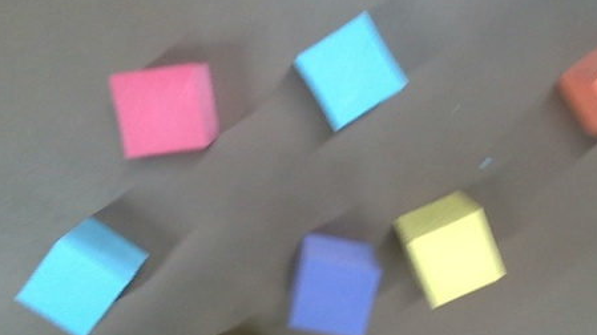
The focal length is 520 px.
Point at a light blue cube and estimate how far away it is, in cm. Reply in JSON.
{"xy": [350, 71], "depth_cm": 36.8}
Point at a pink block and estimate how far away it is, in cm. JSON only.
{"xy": [164, 104], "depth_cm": 36.4}
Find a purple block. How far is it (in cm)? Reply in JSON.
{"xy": [338, 274], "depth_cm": 40.6}
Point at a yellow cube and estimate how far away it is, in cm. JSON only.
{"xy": [447, 237], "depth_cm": 40.4}
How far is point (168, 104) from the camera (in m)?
0.36
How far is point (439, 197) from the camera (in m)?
0.46
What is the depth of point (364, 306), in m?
0.41
